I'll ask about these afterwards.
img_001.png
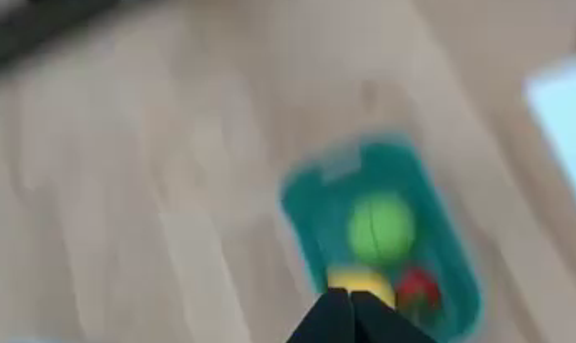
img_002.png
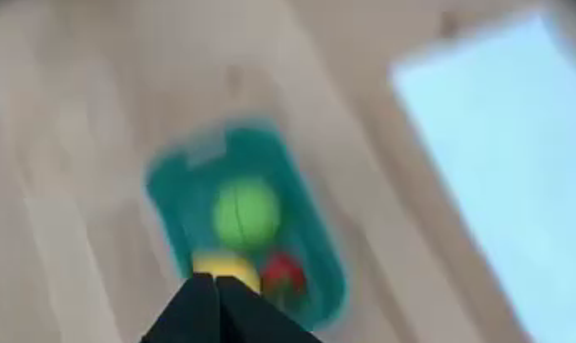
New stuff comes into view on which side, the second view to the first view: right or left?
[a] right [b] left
b

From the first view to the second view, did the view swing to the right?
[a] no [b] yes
b

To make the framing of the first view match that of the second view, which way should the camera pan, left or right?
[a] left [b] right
b

